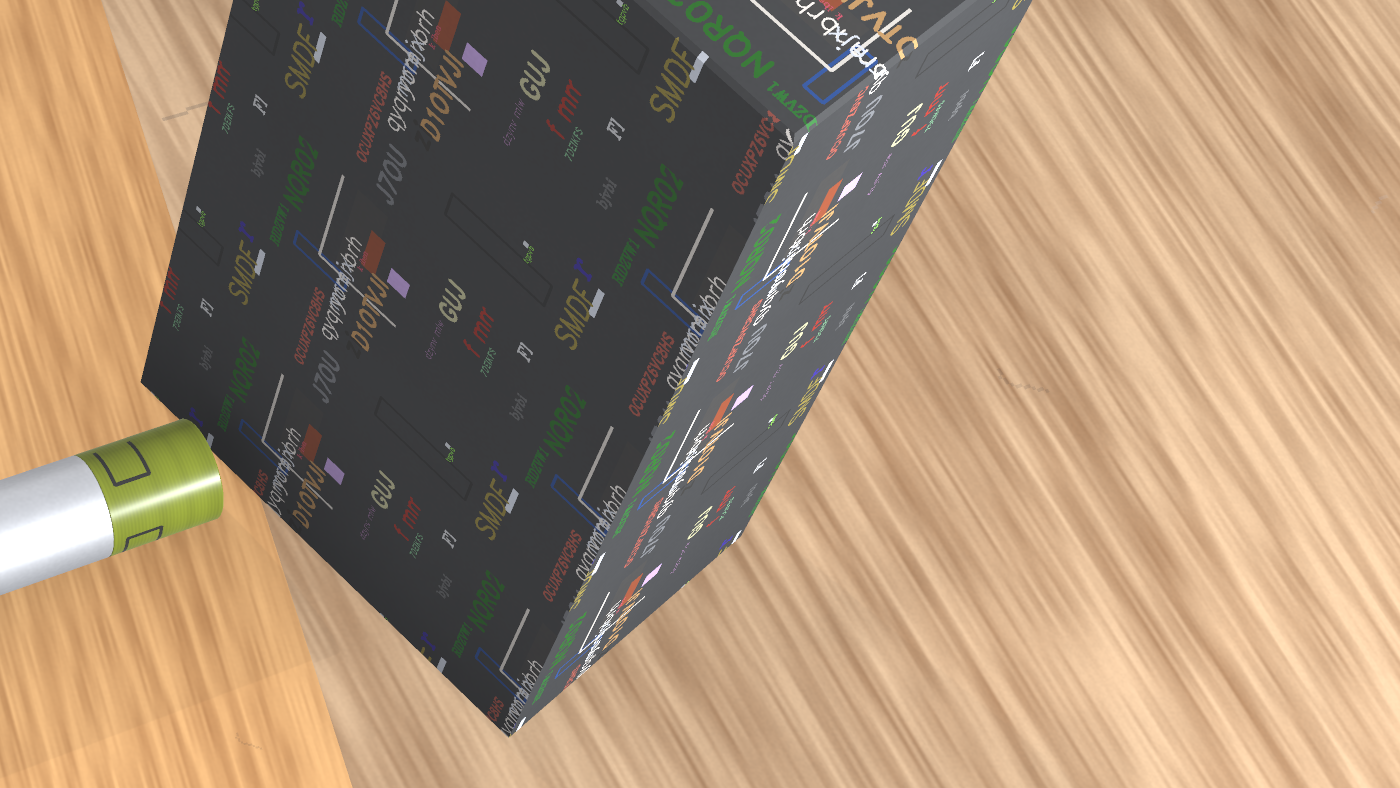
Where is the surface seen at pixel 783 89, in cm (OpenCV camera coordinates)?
(1.1, -4.0, 46.2)

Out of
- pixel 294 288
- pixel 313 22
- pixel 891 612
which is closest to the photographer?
pixel 313 22

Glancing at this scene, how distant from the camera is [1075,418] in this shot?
67.1 cm

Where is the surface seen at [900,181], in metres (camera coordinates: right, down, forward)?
(0.030, -0.032, 0.526)

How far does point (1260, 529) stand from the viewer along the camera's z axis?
2.193ft

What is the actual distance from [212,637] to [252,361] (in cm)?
4.9

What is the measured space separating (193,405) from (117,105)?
0.234 ft

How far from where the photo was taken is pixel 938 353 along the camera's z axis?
0.671 metres

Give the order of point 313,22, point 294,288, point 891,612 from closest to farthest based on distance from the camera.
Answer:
point 313,22 < point 294,288 < point 891,612

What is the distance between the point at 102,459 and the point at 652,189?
14.6 cm

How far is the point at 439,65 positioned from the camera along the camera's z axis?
50.3 centimetres

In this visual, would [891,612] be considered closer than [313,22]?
No

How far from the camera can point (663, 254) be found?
49.2 centimetres

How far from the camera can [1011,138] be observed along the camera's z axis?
704 millimetres

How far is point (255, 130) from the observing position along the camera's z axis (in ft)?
1.795

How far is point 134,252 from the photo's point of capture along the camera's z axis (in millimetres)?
635

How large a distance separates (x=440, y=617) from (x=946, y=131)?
5.16 inches

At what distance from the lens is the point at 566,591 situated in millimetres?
561

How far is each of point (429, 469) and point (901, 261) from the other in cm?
14.4

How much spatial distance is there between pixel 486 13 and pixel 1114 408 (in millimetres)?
223

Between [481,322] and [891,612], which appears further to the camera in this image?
[891,612]

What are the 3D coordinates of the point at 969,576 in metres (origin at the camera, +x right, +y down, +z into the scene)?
(0.050, 0.034, 0.645)

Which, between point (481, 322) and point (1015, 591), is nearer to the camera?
point (481, 322)
